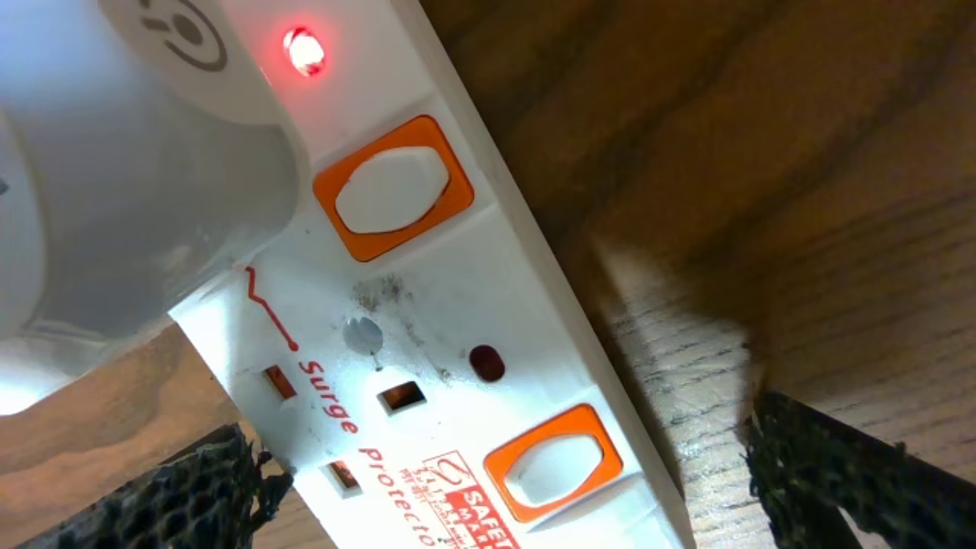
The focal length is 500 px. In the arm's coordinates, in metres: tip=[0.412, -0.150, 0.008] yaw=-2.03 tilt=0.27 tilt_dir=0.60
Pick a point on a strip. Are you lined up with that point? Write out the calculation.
Strip: pixel (456, 351)
Spot straight below the gripper: (481, 453)
Gap right in the picture ≈ -0.003 m
Gap up in the picture ≈ 0.026 m
Picture right, in the arm's axes = (cos(yaw), sin(yaw)) = (cos(-2.03), sin(-2.03)) = (-0.443, -0.896)
Picture up, in the arm's axes = (-sin(yaw), cos(yaw)) = (0.896, -0.443)
Move = gap right × picture right + gap up × picture up = -0.003 × (-0.443, -0.896) + 0.026 × (0.896, -0.443) = (0.025, -0.009) m
Target = tip + move = (0.412, -0.150) + (0.025, -0.009) = (0.437, -0.159) m
Distance to move = √(0.025² + (-0.009)²) = 0.027 m
Lined up (within 0.02 m)? 0.027 ≥ 0.02, so no
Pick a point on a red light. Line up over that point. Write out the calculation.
Red light: pixel (305, 49)
Spot straight below the gripper: (481, 453)
Gap right in the picture ≈ -0.023 m
Gap up in the picture ≈ 0.070 m
Picture right, in the arm's axes = (cos(yaw), sin(yaw)) = (cos(-2.03), sin(-2.03)) = (-0.443, -0.896)
Picture up, in the arm's axes = (-sin(yaw), cos(yaw)) = (0.896, -0.443)
Move = gap right × picture right + gap up × picture up = -0.023 × (-0.443, -0.896) + 0.070 × (0.896, -0.443) = (0.073, -0.010) m
Target = tip + move = (0.412, -0.150) + (0.073, -0.010) = (0.485, -0.160) m
Distance to move = √(0.073² + (-0.010)²) = 0.074 m
Already lined up (within 0.02 m)? 0.074 ≥ 0.02, so no
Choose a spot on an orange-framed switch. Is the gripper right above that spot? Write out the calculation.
Orange-framed switch: pixel (394, 186)
Spot straight below the gripper: (481, 453)
Gap right in the picture ≈ -0.012 m
Gap up in the picture ≈ 0.051 m
Picture right, in the arm's axes = (cos(yaw), sin(yaw)) = (cos(-2.03), sin(-2.03)) = (-0.443, -0.896)
Picture up, in the arm's axes = (-sin(yaw), cos(yaw)) = (0.896, -0.443)
Move = gap right × picture right + gap up × picture up = -0.012 × (-0.443, -0.896) + 0.051 × (0.896, -0.443) = (0.051, -0.012) m
Target = tip + move = (0.412, -0.150) + (0.051, -0.012) = (0.463, -0.162) m
Distance to move = √(0.051² + (-0.012)²) = 0.052 m
Lined up (within 0.02 m)? 0.052 ≥ 0.02, so no
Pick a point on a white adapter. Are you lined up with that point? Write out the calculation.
White adapter: pixel (105, 168)
Spot straight below the gripper: (481, 453)
Gap right in the picture ≈ -0.026 m
Gap up in the picture ≈ 0.056 m
Picture right, in the arm's axes = (cos(yaw), sin(yaw)) = (cos(-2.03), sin(-2.03)) = (-0.443, -0.896)
Picture up, in the arm's axes = (-sin(yaw), cos(yaw)) = (0.896, -0.443)
Move = gap right × picture right + gap up × picture up = -0.026 × (-0.443, -0.896) + 0.056 × (0.896, -0.443) = (0.062, -0.002) m
Target = tip + move = (0.412, -0.150) + (0.062, -0.002) = (0.474, -0.152) m
Distance to move = √(0.062² + (-0.002)²) = 0.062 m
Lined up (within 0.02 m)? 0.062 ≥ 0.02, so no
